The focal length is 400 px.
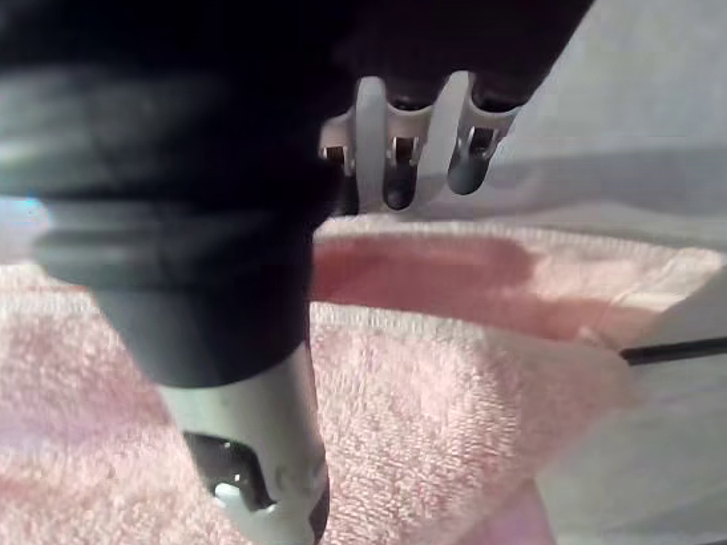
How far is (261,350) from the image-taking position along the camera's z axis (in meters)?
0.060

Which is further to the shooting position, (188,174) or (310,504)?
(310,504)

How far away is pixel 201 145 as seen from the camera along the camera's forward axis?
4.6 centimetres

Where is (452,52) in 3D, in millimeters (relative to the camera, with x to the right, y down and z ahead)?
(16, -39, 76)

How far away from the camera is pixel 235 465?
0.064 meters

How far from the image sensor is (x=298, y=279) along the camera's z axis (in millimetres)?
63

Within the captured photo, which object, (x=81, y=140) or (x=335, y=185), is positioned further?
(x=335, y=185)

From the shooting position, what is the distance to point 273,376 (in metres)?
0.063

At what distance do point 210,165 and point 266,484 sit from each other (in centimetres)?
5.3

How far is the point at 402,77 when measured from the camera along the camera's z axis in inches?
3.23

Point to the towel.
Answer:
[453,406]

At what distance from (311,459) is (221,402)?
27 mm

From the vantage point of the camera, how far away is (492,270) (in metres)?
0.159

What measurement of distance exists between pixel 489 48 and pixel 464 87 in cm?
7.2

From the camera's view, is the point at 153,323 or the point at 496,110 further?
the point at 496,110

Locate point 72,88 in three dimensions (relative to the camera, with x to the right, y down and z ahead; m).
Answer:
(-0.029, -0.018, 0.040)

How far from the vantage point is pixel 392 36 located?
0.068 m

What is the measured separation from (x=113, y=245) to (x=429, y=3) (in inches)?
2.23
